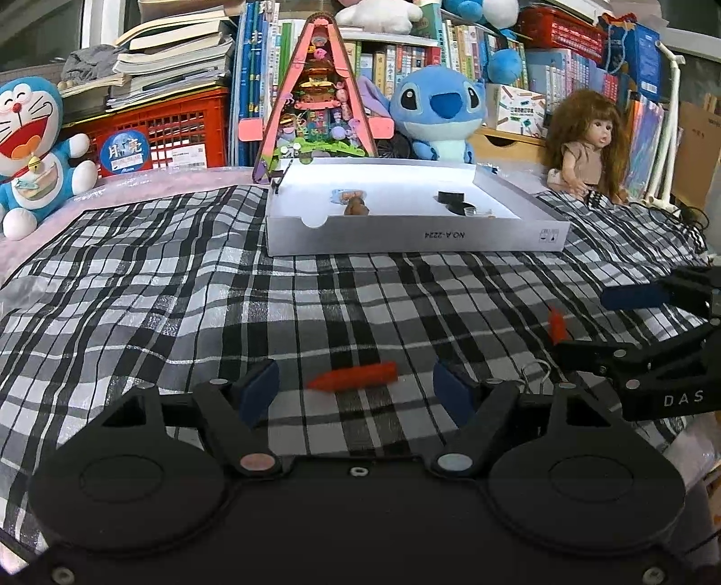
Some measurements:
I'm trying to tell which is farther from the camera, point 366,447 or point 436,217.
point 436,217
what is distance of point 600,331 to the camera
Roughly is fine. Don't use digits.
twenty-one centimetres
Looking at this photo, what's the depth of point 523,266? Roughly is fine. Don't use digits.
twenty-seven centimetres
